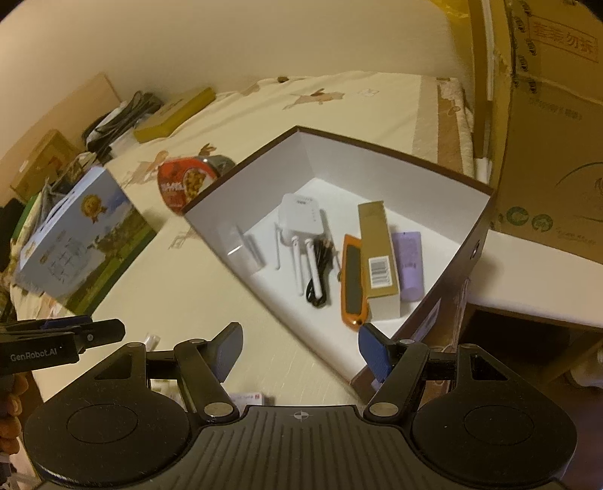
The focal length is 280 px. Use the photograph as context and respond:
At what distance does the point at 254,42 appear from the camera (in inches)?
34.67

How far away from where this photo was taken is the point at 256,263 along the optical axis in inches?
16.80

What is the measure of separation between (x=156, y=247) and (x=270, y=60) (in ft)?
2.966

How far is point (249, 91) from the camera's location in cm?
101.6

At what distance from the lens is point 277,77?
1.003m

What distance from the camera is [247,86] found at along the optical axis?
1089mm

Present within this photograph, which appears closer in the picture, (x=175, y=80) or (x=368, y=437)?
(x=368, y=437)

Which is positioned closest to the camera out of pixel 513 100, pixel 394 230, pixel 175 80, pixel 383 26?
pixel 513 100

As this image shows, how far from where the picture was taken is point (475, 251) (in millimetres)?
275

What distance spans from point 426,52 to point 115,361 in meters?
1.039

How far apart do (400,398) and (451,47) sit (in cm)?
100.3

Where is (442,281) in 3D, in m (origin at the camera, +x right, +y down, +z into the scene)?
(0.117, 0.017, 0.212)

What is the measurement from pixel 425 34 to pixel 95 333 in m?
1.052

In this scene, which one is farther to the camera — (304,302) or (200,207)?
(200,207)

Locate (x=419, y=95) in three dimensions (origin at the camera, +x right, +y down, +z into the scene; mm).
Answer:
(331, -459, 636)

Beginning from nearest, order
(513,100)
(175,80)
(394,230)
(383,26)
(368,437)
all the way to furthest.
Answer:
(368,437)
(513,100)
(394,230)
(383,26)
(175,80)

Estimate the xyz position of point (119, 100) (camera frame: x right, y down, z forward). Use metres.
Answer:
(-1.261, -1.122, 1.434)

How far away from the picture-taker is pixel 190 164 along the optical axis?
49.0 centimetres

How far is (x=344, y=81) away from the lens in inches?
32.34

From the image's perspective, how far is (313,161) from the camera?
489 millimetres

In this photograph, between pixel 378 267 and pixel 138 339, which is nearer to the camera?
pixel 378 267

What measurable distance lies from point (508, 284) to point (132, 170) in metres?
1.209

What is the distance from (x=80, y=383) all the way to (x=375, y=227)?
1.065ft
